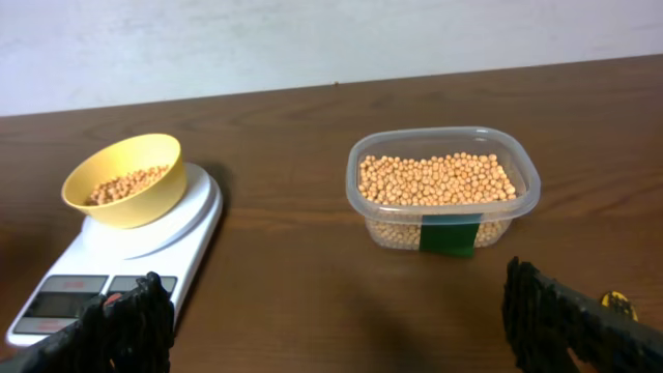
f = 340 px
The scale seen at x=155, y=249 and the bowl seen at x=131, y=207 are 4.8 cm apart.
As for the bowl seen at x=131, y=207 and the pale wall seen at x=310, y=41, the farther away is the pale wall.
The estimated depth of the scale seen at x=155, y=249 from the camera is 32.8 cm.
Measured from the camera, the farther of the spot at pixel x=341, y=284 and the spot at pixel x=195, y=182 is the spot at pixel x=195, y=182.
